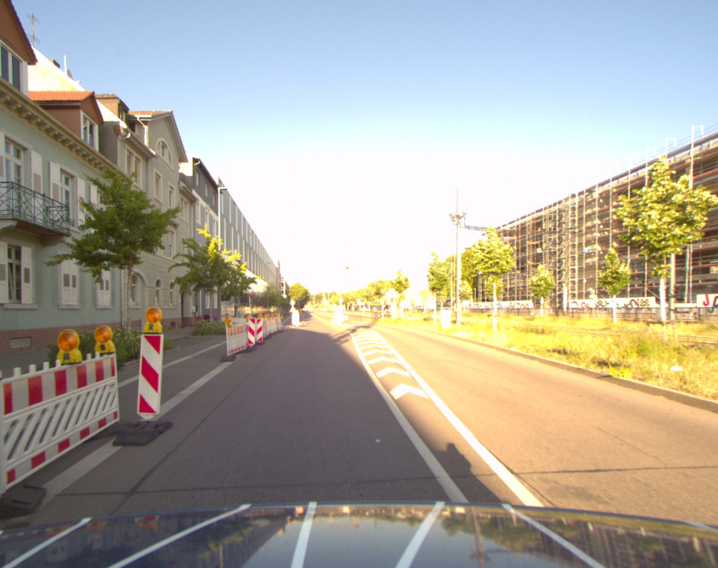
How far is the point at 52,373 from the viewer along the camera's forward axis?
3.52 metres

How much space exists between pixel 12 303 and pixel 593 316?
42.9m

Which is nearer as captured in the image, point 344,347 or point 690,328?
point 344,347

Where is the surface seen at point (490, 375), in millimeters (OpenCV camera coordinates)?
(2883, 2091, 8777)

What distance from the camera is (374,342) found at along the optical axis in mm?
17636

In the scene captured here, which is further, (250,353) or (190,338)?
(190,338)

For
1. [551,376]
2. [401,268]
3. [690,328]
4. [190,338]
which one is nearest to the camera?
[551,376]

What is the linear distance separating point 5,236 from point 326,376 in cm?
1162

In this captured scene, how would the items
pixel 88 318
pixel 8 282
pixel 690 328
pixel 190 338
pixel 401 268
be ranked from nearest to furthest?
pixel 8 282
pixel 88 318
pixel 190 338
pixel 690 328
pixel 401 268

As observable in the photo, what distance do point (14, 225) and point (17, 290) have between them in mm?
2847

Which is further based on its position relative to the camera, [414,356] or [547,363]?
[414,356]

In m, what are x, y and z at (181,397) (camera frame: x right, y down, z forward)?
(-3.49, 2.22, 6.87)

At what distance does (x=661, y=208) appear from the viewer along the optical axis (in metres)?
12.2

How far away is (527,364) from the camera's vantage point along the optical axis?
10.4m

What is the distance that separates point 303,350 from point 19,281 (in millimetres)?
10207

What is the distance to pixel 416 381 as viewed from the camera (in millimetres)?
8225

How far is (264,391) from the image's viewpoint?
24.4ft

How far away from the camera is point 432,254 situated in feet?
107

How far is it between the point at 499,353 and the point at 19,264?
16.4m

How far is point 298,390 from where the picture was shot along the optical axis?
7.53m

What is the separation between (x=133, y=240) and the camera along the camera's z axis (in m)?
11.5

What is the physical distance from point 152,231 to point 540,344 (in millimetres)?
13770

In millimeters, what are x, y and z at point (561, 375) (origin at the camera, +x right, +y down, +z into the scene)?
(4321, 2015, 8670)
